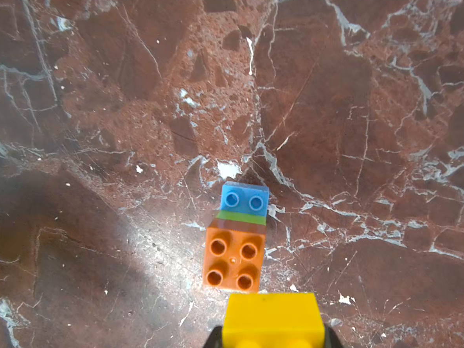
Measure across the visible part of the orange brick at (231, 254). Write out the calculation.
True span ≈ 3.1 cm
Opposite edges: (205, 251), (262, 259)
Span in the image = √((262 - 205)² + (259 - 251)²) = 58 px
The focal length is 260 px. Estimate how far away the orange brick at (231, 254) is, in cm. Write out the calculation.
Depth = focal length · true span / span in the image = 260 · 3.1 / 58 = 13.9 cm
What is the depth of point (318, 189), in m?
0.234
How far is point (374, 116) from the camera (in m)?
0.226
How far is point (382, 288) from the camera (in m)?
0.248
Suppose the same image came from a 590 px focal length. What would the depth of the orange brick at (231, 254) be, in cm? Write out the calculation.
Depth = focal length · true span / span in the image = 590 · 3.1 / 58 = 31.5 cm
